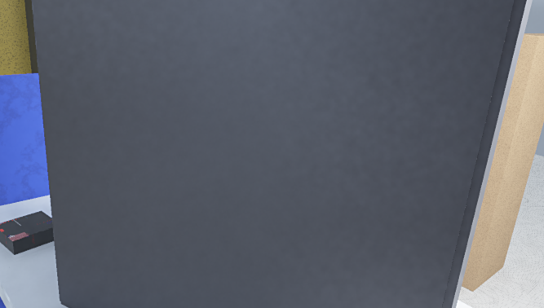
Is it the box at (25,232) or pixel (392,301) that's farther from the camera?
the box at (25,232)

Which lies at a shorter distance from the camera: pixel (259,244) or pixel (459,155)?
pixel (459,155)

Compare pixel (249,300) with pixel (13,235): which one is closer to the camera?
pixel (249,300)

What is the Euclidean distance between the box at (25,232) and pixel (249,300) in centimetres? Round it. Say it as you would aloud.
fifty centimetres

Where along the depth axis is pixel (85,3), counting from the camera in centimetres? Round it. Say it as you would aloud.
forty-nine centimetres

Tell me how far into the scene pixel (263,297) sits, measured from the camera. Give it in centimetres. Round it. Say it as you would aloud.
forty-seven centimetres

